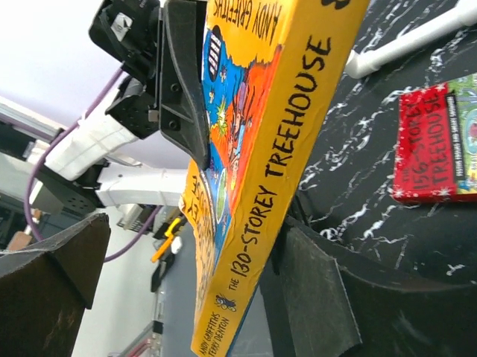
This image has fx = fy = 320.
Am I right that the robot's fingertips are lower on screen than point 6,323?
No.
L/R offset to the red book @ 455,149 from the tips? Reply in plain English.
Just about 26.4 cm right.
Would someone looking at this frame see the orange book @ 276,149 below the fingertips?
No.
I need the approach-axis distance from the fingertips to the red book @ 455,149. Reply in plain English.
That'd be 14.9 cm.
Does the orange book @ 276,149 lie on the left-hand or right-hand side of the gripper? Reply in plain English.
Should be right.
